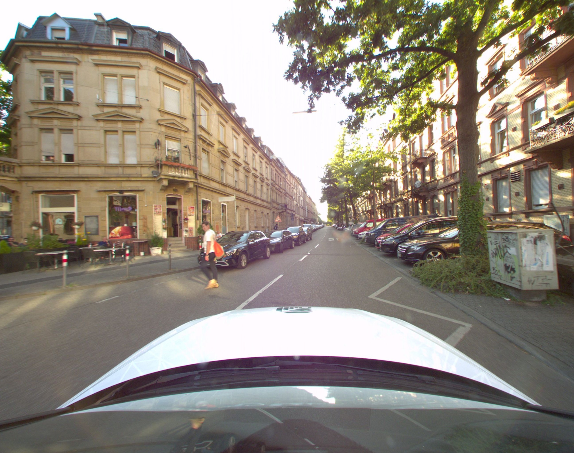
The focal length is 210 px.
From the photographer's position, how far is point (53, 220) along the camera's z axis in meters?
14.7

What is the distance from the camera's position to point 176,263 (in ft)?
32.7

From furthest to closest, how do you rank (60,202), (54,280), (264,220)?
(264,220) → (60,202) → (54,280)

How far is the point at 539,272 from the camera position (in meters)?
3.75

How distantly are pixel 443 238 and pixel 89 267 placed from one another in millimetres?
14456

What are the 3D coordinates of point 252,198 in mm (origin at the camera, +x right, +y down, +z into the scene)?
(-4786, -3350, 26853)

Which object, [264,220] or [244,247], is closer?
[244,247]

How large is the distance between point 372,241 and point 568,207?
880 centimetres

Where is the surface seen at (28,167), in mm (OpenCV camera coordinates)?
(-15299, -3309, 12528)

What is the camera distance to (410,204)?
28028mm

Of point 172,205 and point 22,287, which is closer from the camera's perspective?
point 22,287

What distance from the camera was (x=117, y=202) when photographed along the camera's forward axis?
14882 millimetres

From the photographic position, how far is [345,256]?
11.0 m

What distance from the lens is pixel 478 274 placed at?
4953 millimetres

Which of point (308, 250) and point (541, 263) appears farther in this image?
point (308, 250)

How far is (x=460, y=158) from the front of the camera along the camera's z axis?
567cm

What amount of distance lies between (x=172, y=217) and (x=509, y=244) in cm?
2184

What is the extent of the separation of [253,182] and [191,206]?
13.3 meters

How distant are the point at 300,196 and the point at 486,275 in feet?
226

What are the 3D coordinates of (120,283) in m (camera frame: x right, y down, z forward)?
(-5.49, 1.87, 6.92)

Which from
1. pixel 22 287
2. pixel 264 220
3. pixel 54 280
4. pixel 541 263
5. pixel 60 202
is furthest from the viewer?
pixel 264 220

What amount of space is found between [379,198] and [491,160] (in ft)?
102

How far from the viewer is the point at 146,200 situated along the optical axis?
1333 cm
